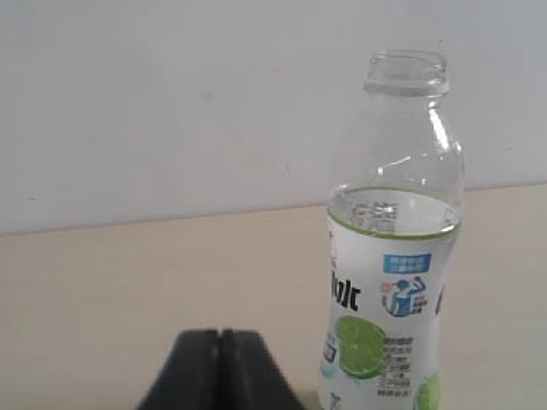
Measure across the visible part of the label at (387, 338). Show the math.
Actual span ≈ 6.2 cm
Edge pixels: (327, 332), (437, 343)
Apparent span = √((437 - 327)² + (343 - 332)²) = 111 px
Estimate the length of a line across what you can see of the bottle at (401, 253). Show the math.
Actual span ≈ 6.0 cm
Edge pixels: (331, 246), (447, 258)
Apparent span = √((447 - 331)² + (258 - 246)²) = 117 px
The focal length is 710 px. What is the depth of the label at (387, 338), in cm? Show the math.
Distance = focal length · actual span / apparent span = 710 · 6.2 / 111 = 39.7 cm
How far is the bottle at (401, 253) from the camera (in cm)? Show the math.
Distance = focal length · actual span / apparent span = 710 · 6.0 / 117 = 36.4 cm
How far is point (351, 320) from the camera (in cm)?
38.3
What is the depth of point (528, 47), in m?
0.723
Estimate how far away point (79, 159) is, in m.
0.662
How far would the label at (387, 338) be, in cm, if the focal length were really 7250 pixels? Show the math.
Distance = focal length · actual span / apparent span = 7250 · 6.2 / 111 = 405.0 cm
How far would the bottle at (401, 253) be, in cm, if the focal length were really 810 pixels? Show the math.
Distance = focal length · actual span / apparent span = 810 · 6.0 / 117 = 41.5 cm
